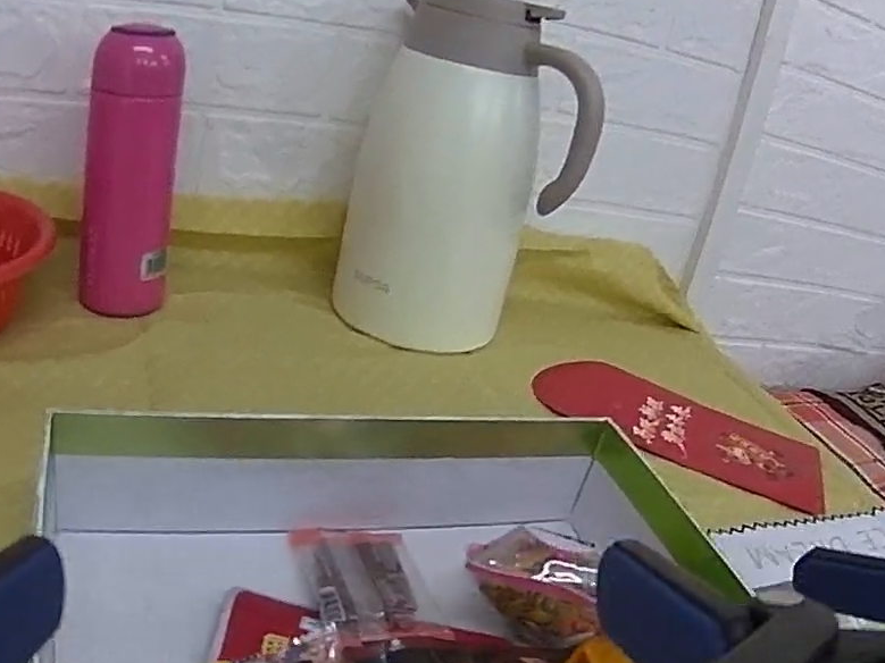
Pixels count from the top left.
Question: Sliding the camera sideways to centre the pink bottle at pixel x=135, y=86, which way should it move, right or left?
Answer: Left.

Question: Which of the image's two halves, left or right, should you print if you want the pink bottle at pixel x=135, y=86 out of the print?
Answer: Right.

